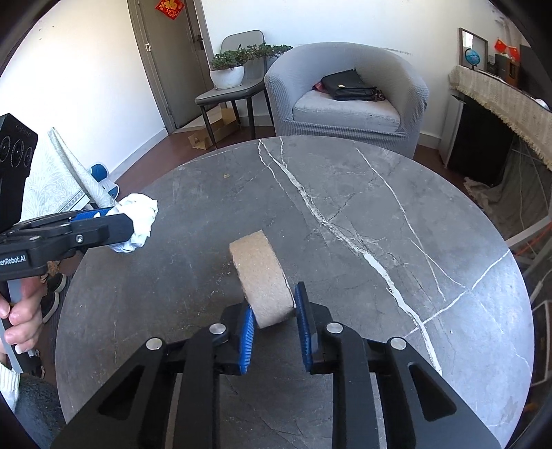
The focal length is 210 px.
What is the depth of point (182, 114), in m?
2.006
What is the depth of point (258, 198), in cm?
19.6
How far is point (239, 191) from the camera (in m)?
0.207
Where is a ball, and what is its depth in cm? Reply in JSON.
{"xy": [138, 223], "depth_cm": 12.2}
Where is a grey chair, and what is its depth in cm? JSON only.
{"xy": [235, 90], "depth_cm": 99.8}
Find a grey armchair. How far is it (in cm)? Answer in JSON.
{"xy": [346, 114], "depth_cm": 75.0}
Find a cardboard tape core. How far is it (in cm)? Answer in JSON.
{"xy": [262, 280], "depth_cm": 9.8}
